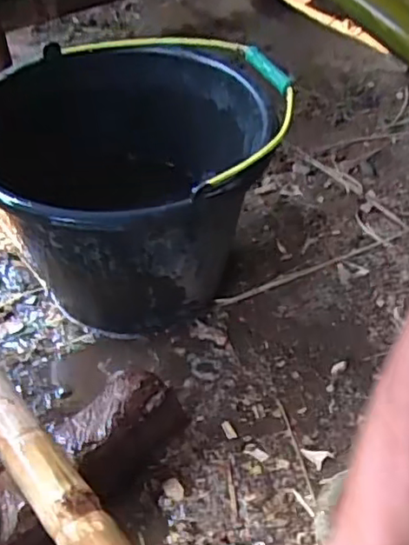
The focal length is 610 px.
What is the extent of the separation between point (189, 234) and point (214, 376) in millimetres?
153

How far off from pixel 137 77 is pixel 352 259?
0.31 m

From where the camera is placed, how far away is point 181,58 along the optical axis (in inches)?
26.78

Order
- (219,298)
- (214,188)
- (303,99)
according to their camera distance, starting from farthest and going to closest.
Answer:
(303,99) > (219,298) > (214,188)

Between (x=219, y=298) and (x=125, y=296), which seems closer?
(x=125, y=296)

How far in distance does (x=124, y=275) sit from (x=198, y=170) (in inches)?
7.94

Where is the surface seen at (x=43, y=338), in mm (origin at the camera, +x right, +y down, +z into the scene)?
(-170, 74, 646)

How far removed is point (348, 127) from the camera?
944 millimetres

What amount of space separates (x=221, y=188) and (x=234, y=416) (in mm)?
217

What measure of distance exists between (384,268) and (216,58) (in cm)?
29.9

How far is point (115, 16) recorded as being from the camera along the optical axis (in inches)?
45.11

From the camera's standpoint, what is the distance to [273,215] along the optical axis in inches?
31.03

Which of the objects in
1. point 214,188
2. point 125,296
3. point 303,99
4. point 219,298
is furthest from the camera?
point 303,99

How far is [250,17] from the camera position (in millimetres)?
1182

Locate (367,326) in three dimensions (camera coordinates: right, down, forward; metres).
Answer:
(0.181, 0.064, 0.671)

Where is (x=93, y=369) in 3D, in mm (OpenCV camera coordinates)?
(-114, 103, 617)

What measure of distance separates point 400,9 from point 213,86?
0.677ft

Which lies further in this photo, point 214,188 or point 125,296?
point 125,296

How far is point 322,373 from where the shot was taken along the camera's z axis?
617mm

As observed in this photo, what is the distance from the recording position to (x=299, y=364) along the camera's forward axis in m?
0.63

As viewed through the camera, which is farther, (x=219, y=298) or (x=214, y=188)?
(x=219, y=298)

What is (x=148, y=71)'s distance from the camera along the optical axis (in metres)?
0.68

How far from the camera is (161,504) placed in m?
0.51
